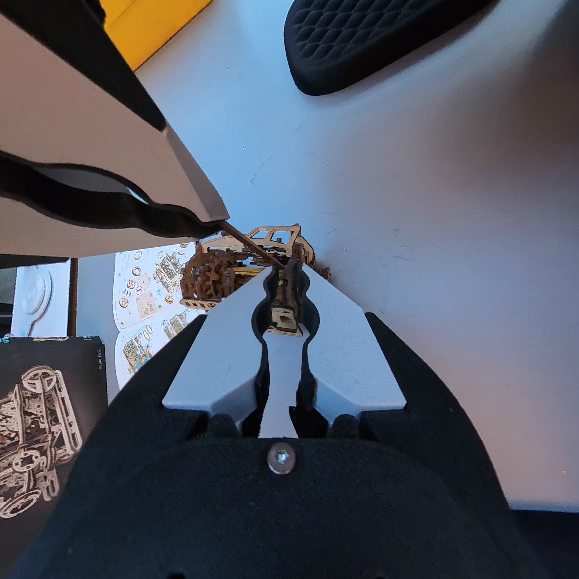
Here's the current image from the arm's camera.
The point at (x=279, y=486) is at a depth of 0.046 metres.
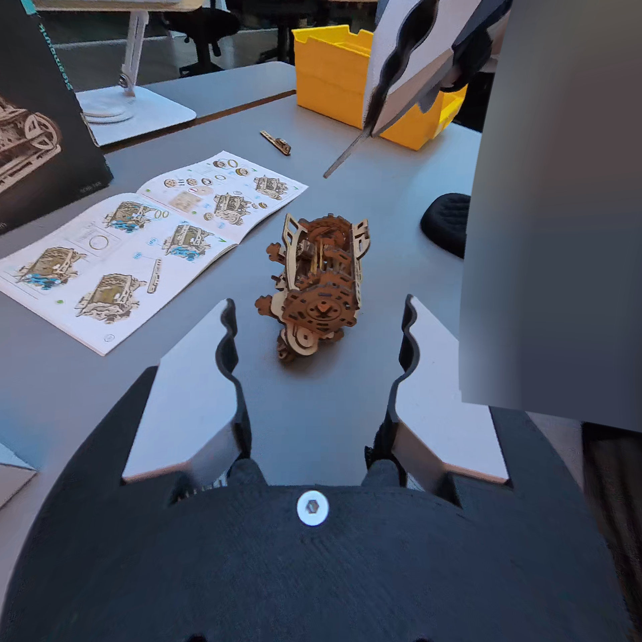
The point at (x=143, y=561) is at a depth of 0.044 metres.
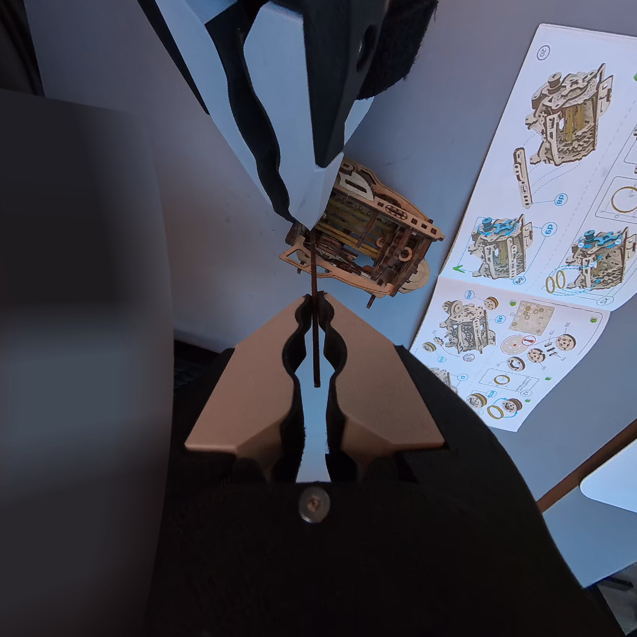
The point at (x=172, y=5) is at a depth of 0.083 metres.
